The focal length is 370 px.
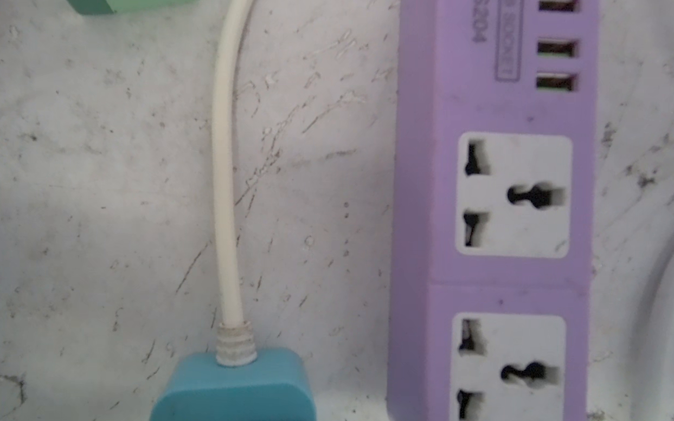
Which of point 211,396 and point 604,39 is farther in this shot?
point 604,39

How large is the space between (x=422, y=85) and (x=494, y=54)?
20 mm

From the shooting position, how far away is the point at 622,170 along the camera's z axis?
16.3 centimetres

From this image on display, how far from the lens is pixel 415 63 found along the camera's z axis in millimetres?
133

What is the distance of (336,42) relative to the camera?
0.14 meters

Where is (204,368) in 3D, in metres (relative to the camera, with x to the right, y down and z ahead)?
(-0.044, 0.049, 0.111)

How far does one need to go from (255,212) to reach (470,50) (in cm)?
8.3

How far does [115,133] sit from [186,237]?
44mm

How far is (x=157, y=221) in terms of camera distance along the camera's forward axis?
0.13 m

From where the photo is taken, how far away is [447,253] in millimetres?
114

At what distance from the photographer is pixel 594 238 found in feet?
0.52

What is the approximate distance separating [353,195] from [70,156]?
0.11 m

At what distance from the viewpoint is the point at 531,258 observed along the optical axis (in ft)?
0.39

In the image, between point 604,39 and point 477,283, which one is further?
point 604,39

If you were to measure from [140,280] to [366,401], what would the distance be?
9.4 centimetres

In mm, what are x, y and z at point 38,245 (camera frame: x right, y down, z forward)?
(-109, 12, 117)

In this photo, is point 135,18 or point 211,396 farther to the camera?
point 135,18

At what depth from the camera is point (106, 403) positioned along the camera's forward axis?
118mm

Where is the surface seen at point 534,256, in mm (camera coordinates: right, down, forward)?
(56, 13, 119)

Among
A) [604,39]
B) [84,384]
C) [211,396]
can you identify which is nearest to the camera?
[211,396]

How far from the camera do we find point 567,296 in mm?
120

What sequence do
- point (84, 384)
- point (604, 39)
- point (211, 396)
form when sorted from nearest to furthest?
point (211, 396) → point (84, 384) → point (604, 39)

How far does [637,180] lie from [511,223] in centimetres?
7.8
